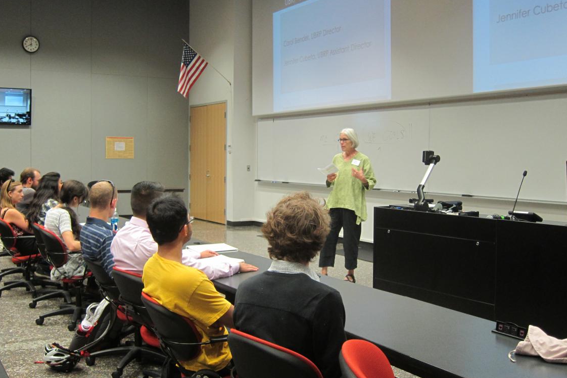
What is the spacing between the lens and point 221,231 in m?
8.35

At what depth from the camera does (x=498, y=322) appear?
65.6 inches

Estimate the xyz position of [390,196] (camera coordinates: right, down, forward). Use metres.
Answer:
(1.40, 0.10, 6.24)

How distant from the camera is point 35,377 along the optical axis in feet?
9.08

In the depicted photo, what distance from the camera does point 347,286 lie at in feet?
7.34

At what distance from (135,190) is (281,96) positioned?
5.45 metres

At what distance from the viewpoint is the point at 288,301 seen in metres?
1.41

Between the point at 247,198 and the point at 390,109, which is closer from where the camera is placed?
the point at 390,109

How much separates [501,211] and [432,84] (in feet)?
5.34

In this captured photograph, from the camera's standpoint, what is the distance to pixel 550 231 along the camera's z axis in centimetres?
312

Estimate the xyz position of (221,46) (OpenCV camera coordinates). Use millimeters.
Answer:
(-1170, -2677, 8978)

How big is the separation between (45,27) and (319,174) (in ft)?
19.5

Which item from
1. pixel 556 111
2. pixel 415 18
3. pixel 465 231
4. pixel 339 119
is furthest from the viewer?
pixel 339 119

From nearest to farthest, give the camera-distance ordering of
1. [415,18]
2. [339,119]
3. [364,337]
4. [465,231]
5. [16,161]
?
[364,337]
[465,231]
[415,18]
[339,119]
[16,161]

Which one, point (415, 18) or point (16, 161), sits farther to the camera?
point (16, 161)

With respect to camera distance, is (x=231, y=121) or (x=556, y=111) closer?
(x=556, y=111)

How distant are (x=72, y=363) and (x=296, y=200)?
2.00 meters

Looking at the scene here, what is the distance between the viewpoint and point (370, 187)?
4.59m

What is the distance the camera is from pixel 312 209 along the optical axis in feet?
5.27

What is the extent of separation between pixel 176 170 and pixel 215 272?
824 cm

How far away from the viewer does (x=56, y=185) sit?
440 cm

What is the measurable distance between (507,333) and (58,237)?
129 inches

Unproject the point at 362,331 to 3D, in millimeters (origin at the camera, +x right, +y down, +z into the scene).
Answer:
(272, 490, 1648)
